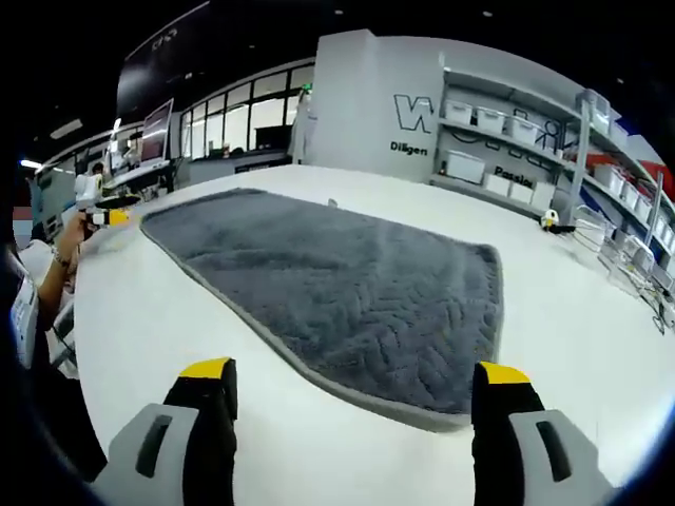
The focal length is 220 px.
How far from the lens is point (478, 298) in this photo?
0.225 meters

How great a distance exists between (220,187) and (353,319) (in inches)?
29.49

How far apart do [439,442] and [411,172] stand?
277.1 cm

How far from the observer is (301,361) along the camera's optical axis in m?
0.155

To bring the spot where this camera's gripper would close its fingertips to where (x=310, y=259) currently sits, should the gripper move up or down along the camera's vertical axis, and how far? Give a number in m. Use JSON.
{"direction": "up", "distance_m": 0.060}

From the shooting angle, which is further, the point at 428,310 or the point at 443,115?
the point at 443,115

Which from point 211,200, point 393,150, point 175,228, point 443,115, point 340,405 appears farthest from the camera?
point 393,150

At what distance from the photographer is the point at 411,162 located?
7.987ft

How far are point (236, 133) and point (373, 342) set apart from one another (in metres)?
5.505

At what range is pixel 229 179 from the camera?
2.673 feet

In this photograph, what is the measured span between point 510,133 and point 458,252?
206.2 cm

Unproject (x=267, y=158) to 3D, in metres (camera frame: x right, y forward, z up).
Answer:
(-1.010, 2.412, 1.297)

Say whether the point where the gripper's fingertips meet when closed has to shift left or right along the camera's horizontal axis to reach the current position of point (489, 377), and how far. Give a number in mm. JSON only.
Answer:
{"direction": "right", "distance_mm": 53}

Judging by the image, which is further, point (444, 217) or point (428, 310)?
point (444, 217)

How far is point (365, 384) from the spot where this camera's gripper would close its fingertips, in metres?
0.034

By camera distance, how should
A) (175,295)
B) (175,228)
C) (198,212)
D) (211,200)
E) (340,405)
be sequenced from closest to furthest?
(340,405) < (175,295) < (175,228) < (198,212) < (211,200)

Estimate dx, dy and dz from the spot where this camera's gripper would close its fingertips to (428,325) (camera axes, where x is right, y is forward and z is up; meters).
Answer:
(0.062, 0.063, -0.002)

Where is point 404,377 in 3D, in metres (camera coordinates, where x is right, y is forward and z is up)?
(0.041, 0.146, -0.085)

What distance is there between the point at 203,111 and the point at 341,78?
15.390 ft

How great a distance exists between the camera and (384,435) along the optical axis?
0.111 metres

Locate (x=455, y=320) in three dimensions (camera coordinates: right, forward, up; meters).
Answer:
(0.104, 0.196, -0.056)

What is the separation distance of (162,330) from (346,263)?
0.744ft

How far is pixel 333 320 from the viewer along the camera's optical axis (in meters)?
0.191

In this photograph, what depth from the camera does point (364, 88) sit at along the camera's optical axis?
217.8 centimetres

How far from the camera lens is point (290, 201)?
500 mm

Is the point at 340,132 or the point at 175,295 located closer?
the point at 175,295

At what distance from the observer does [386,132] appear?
238.6 centimetres
